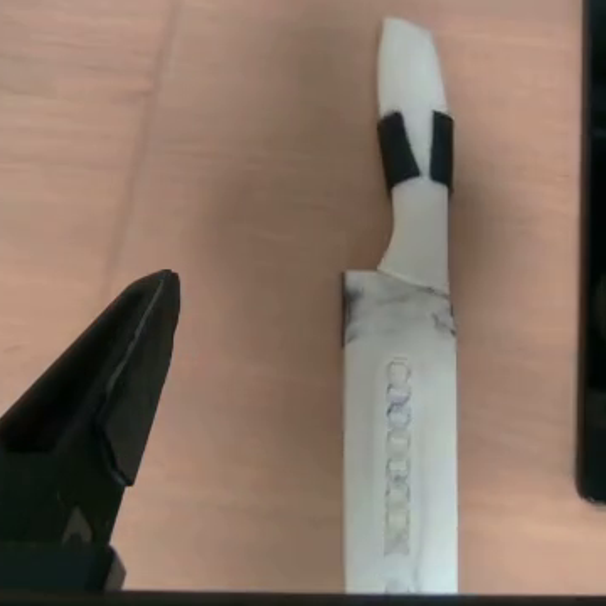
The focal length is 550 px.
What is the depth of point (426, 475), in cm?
21.5
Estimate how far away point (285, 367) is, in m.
0.235
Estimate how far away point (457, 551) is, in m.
0.221
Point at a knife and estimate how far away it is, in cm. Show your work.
Position in the image: (399, 389)
Opposite edges: (344, 305), (450, 305)
Size in pixels = 450 - 344 = 106 px
Actual size ~ 4.5 cm
Depth = focal length * actual size / size in pixels = 550 * 4.5 / 106 = 23.3 cm
